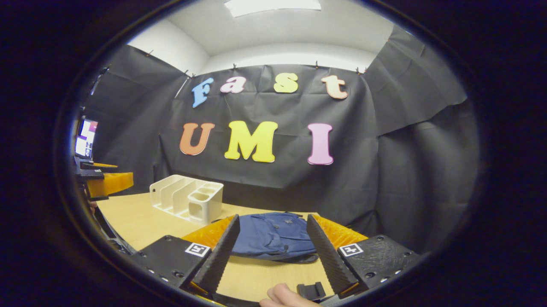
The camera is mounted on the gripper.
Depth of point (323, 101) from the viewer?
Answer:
88.8 cm
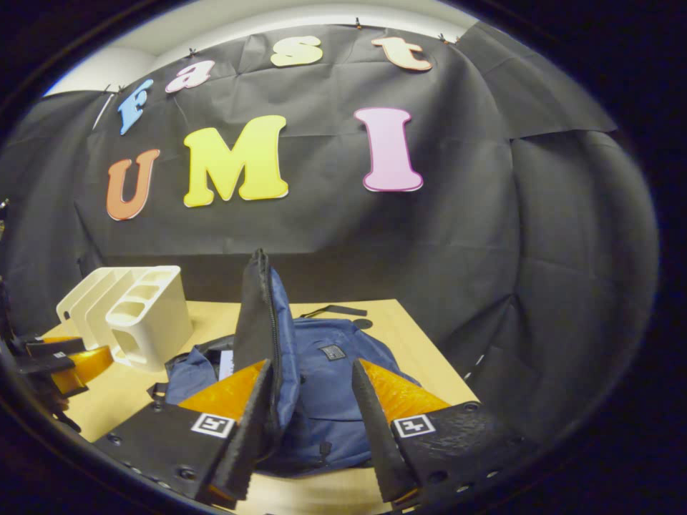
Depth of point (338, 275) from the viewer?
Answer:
68.0 cm
